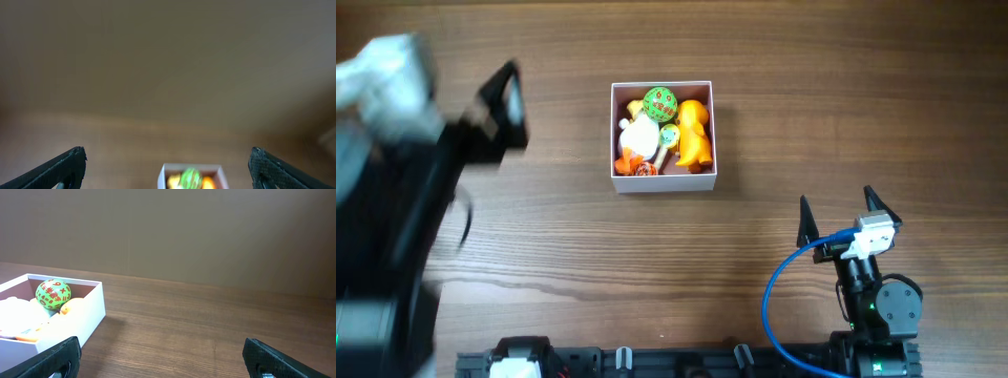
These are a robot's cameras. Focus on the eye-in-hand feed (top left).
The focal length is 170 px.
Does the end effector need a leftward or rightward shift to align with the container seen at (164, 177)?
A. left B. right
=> A
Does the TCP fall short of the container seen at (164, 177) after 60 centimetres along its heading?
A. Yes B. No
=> B
